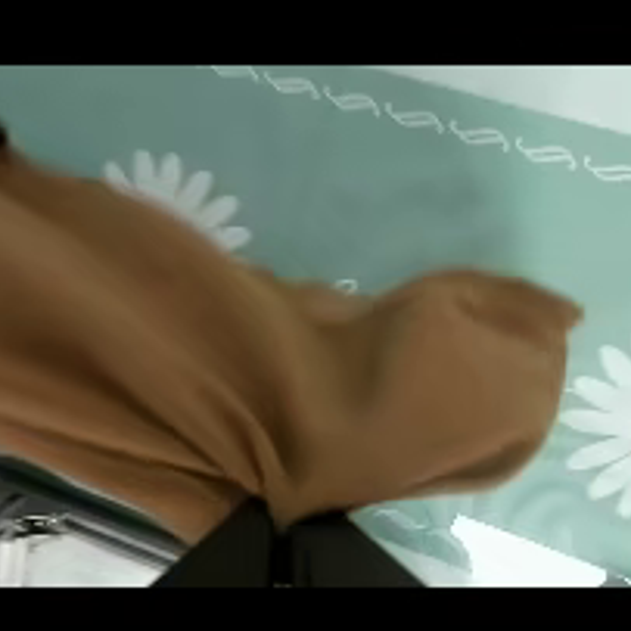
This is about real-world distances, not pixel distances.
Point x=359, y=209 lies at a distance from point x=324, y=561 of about 0.308 meters.
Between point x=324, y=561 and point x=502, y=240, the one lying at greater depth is point x=502, y=240.
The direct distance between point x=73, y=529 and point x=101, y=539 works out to 0.023 meters.
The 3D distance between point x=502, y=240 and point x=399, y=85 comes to 0.105 meters.
